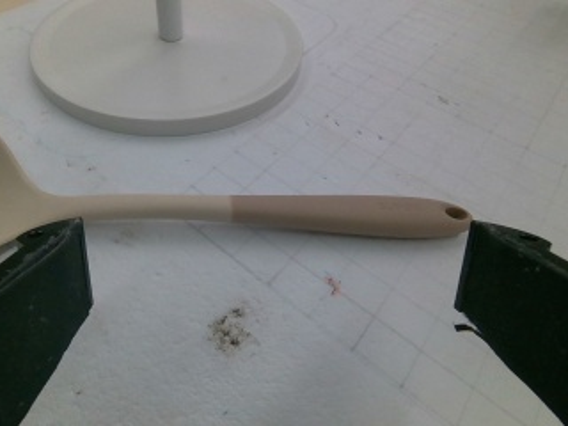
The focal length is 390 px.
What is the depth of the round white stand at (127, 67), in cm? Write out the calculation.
Physical size: about 19.4 cm
Opposite edges: (32, 67), (297, 67)
Size in the image = 297 - 32 = 265 px
Depth = focal length * physical size / size in the image = 390 * 19.4 / 265 = 28.6 cm
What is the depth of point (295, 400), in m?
0.161
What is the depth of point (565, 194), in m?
0.238
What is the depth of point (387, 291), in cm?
19.3
